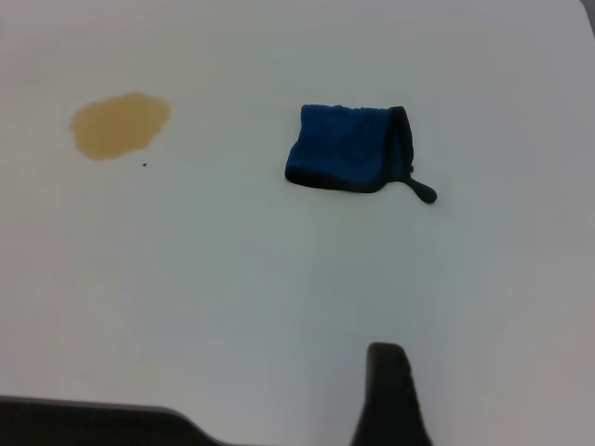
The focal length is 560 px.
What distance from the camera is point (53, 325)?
0.494 metres

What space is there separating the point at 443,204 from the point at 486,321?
0.126 metres

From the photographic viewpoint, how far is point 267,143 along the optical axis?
60.7 centimetres

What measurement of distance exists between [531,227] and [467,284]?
0.096 m

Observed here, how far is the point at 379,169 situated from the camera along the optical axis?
1.906ft

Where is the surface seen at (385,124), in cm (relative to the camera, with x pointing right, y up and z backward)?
(9.9, 11.0, -60.6)

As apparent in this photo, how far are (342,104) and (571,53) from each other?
29.4 centimetres

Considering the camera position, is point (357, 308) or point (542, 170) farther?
point (542, 170)

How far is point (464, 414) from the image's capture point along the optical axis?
1.497ft

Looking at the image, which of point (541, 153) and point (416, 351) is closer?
point (416, 351)

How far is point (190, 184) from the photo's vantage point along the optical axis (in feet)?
1.889

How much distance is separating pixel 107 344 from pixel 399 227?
28.8cm

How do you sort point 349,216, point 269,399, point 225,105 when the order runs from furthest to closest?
point 225,105 → point 349,216 → point 269,399

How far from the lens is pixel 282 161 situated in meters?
0.594

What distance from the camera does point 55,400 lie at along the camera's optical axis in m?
0.460

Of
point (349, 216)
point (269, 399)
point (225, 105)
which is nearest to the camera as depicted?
point (269, 399)

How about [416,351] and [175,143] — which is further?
[175,143]

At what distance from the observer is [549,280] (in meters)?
0.523

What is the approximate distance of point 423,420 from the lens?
454 mm

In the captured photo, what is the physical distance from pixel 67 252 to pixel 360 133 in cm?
31.6

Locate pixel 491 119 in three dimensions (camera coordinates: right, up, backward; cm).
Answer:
(22.0, 12.0, -63.0)

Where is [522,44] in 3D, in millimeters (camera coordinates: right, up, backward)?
(280, 225, -697)

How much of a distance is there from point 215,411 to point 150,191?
23.1 cm
